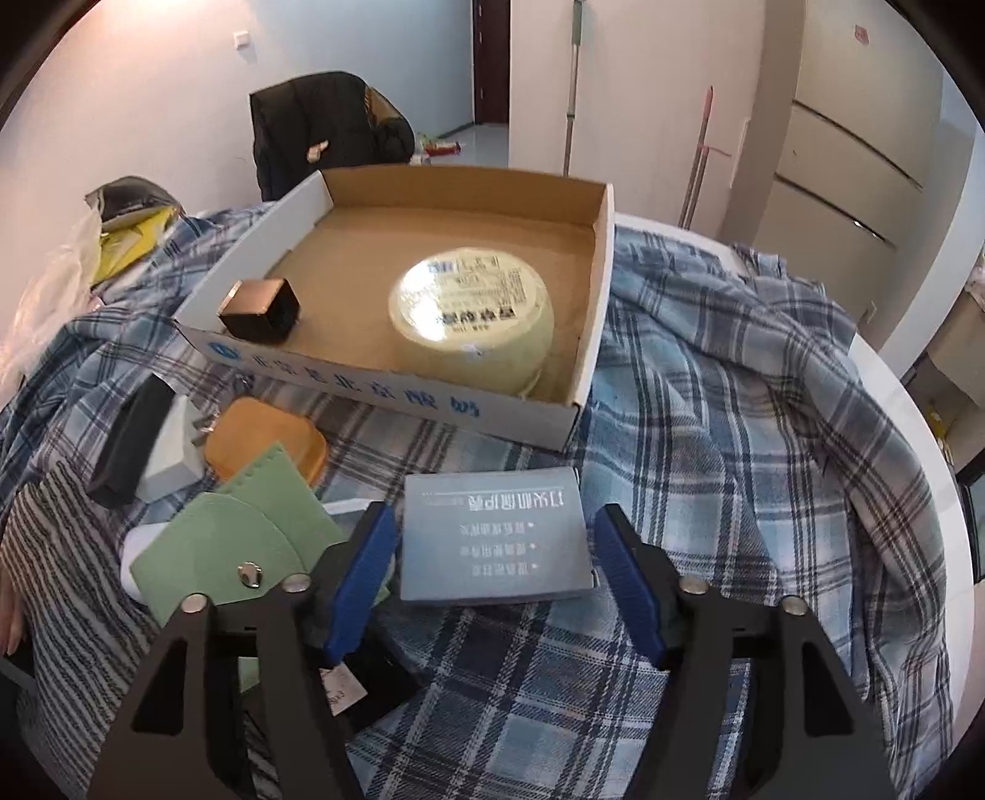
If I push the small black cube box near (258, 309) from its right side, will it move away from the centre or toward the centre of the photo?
Away from the centre
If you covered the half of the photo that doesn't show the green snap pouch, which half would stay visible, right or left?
Left
